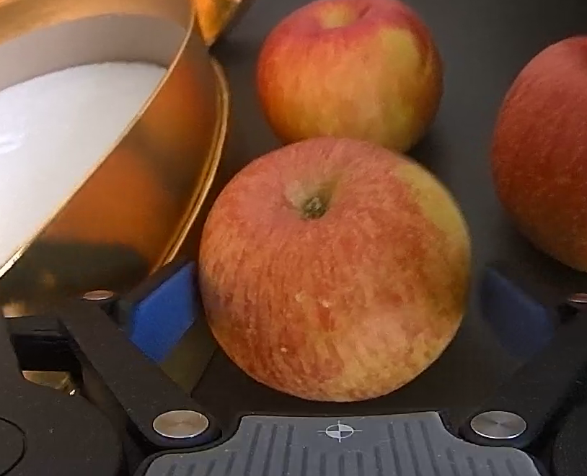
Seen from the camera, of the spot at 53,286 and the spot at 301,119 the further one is the spot at 301,119.
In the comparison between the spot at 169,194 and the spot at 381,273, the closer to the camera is the spot at 381,273.
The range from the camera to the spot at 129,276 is 145 mm.
